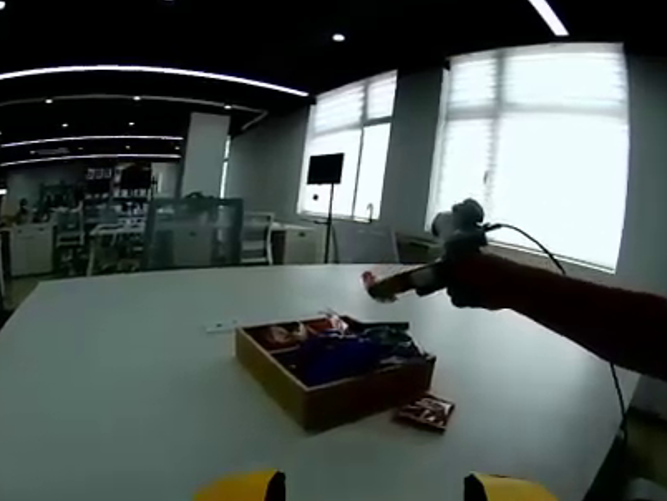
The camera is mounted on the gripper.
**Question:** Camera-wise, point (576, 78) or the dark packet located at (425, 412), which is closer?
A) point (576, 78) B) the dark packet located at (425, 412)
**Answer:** B

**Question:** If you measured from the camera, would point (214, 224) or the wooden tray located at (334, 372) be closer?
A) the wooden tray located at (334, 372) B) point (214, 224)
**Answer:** A

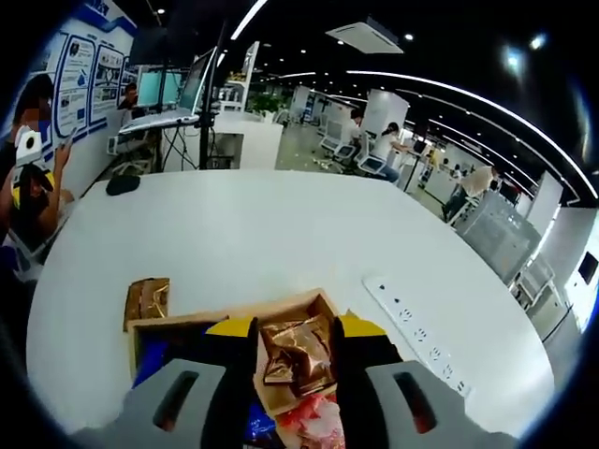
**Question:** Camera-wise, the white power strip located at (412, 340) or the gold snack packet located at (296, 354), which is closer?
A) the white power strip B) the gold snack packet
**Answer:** B

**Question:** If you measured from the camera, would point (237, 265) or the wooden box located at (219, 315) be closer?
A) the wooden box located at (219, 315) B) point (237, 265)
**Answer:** A

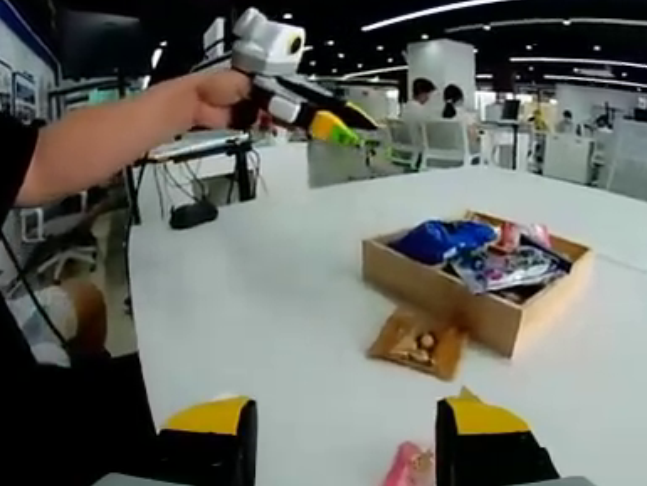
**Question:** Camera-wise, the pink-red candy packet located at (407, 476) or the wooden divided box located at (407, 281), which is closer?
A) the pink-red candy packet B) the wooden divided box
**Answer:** A

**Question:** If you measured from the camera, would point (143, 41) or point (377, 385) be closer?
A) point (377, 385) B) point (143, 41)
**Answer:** A

